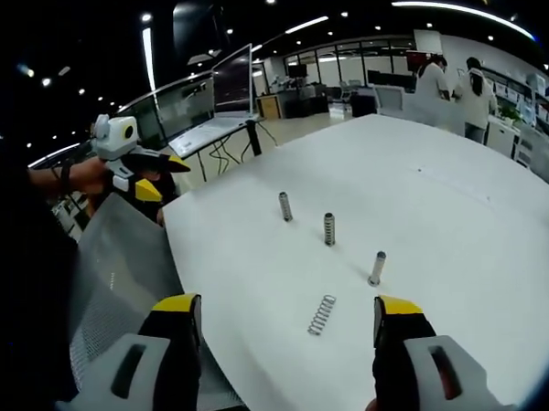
pixel (352, 261) depth value: 0.254m.
straight-line distance pixel (352, 261) to pixel (317, 319): 0.100m.
estimated depth of pixel (208, 59): 4.192m.
distance from camera to pixel (211, 289): 0.269m.
relative depth pixel (322, 94) wrt pixel (172, 165): 4.305m.
deeper object, pixel (404, 150) vs pixel (317, 319): Pixel (404, 150).
